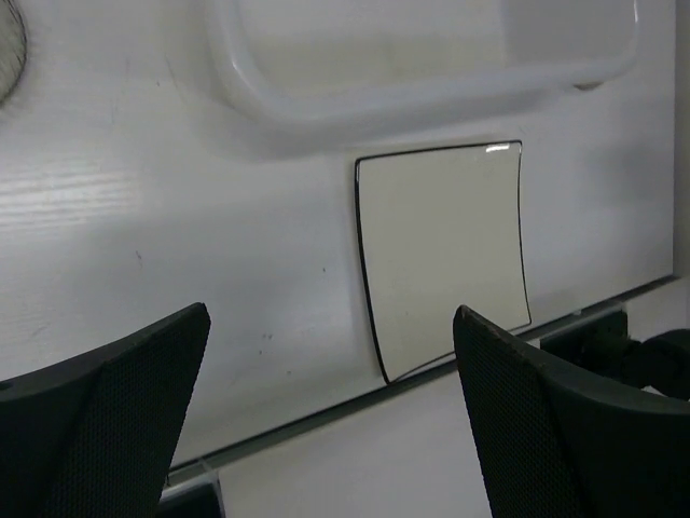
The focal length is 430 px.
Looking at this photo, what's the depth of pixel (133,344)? Somewhere near 0.102 meters.
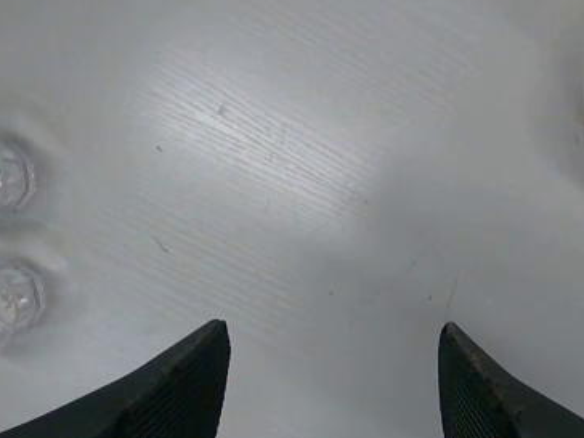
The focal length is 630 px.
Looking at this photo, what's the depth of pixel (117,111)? Somewhere near 0.392 meters.
